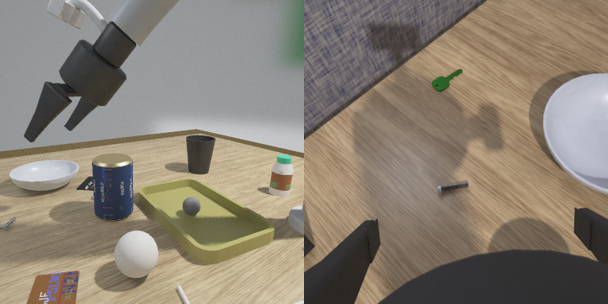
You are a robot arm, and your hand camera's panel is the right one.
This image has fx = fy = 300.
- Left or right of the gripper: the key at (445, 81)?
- left
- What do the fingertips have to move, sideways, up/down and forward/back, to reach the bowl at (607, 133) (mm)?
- right by 174 mm, up by 15 mm and forward by 209 mm
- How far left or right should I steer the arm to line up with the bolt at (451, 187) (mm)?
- left by 13 mm
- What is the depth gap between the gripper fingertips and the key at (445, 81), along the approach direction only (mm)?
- roughly 278 mm
